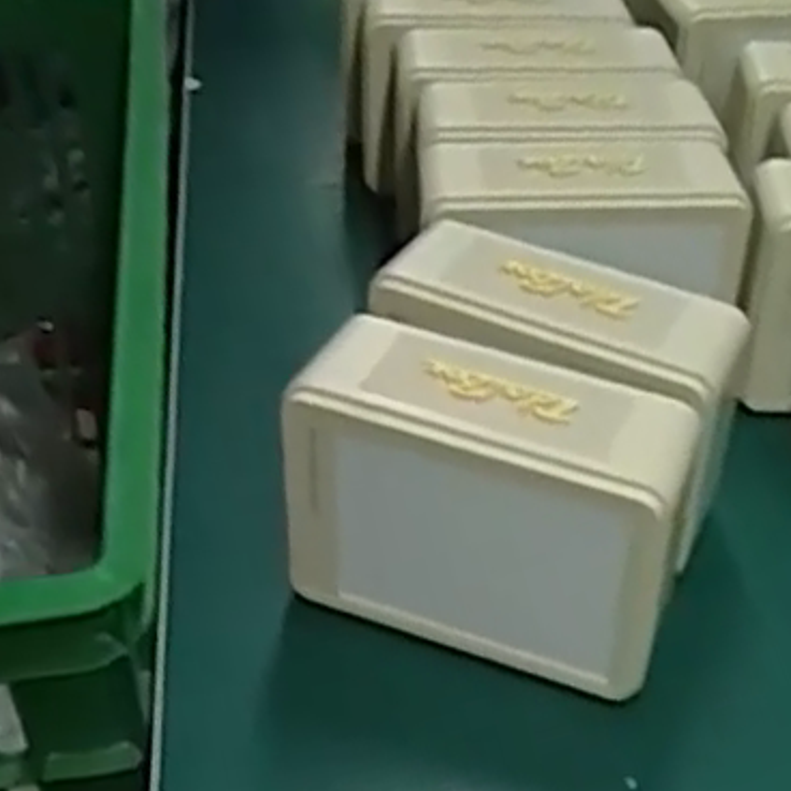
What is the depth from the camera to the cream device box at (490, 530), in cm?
49.9
